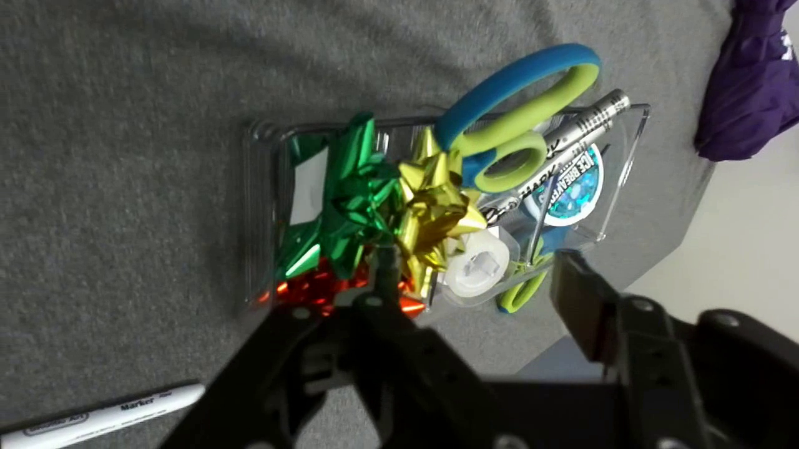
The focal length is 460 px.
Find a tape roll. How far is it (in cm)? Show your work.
Location: (475, 267)
Opposite edges: (457, 295), (497, 237)
Span in the image = √((497 − 457)² + (295 − 237)²) = 70 px
Real span ≈ 4.4 cm
Depth = focal length × real span ÷ span in the image = 460 × 4.4 ÷ 70 = 28.9 cm
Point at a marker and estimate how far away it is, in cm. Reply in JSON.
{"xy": [73, 429], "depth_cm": 20.9}
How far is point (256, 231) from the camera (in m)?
0.23
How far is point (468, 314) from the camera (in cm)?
41.4
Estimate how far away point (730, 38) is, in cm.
55.6
